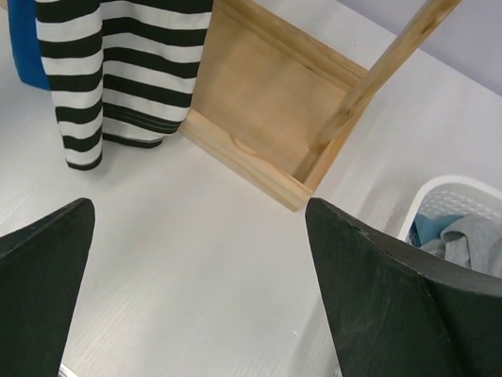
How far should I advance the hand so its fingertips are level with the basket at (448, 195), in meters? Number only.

0.176

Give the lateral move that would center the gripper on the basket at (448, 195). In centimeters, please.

right: 30.9

